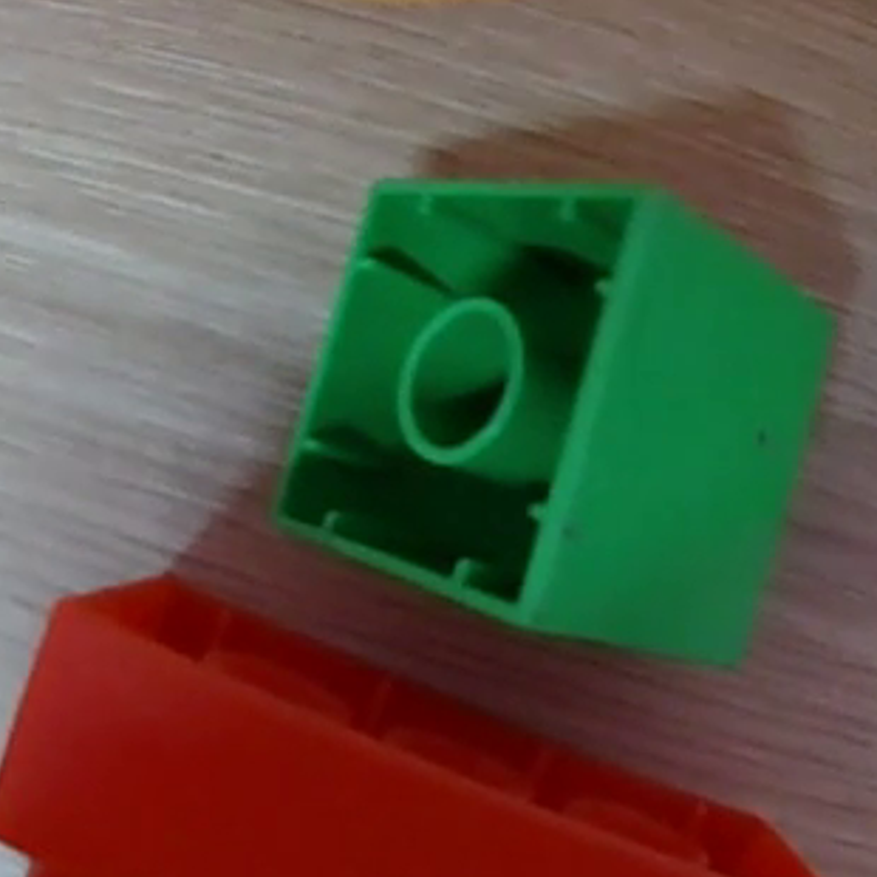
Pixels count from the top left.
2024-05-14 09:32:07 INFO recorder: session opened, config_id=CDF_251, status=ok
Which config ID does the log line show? The config ID in the log line is CDF_251.
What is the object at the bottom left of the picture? A red toy building brick
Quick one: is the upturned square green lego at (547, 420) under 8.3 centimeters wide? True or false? True.
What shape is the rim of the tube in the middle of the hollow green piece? Round, like a ring
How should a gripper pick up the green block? Close the gripper on two opposite outer side walls, keeping clear of the other brick nearby.
